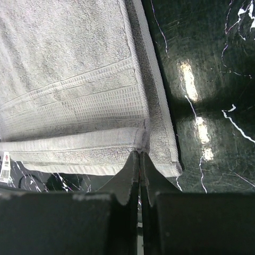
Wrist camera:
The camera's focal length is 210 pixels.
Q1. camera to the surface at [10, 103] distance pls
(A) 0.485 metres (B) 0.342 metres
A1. B

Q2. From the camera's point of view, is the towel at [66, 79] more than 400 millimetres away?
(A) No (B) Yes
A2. A

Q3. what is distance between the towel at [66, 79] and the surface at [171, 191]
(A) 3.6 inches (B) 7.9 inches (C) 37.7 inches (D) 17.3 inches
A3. B

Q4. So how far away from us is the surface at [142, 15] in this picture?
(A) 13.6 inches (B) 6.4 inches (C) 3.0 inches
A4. B

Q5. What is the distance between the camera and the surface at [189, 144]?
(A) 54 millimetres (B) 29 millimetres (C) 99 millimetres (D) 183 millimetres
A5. D

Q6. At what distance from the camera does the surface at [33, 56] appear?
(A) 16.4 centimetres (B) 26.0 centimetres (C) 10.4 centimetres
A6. B

